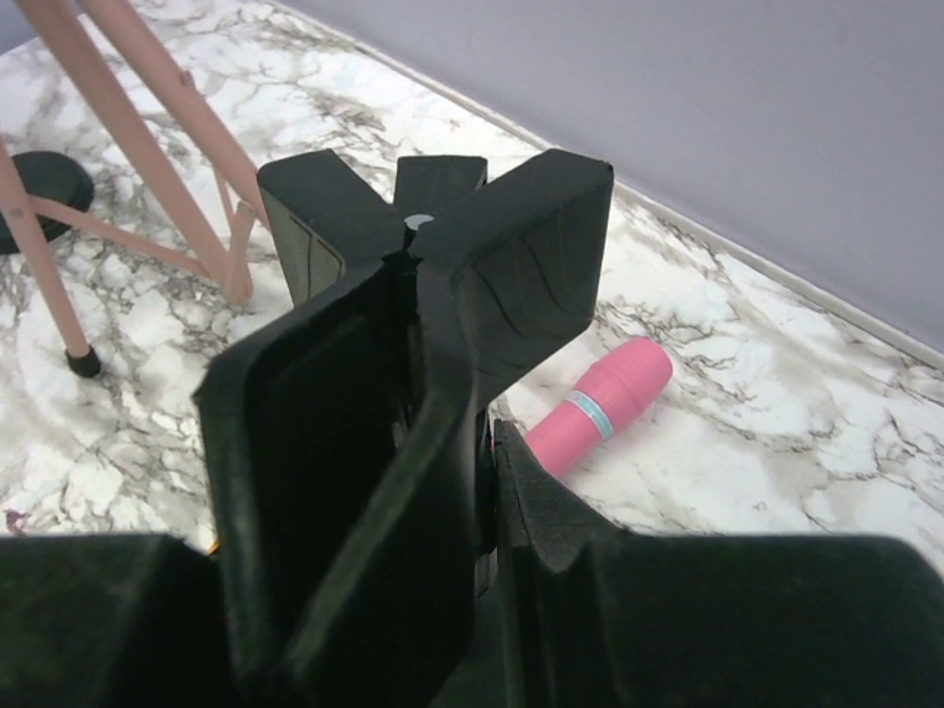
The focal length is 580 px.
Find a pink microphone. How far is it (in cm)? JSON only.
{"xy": [627, 379], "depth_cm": 36.4}
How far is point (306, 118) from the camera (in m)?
0.57
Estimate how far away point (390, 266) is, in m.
0.09
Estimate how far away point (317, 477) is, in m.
0.07
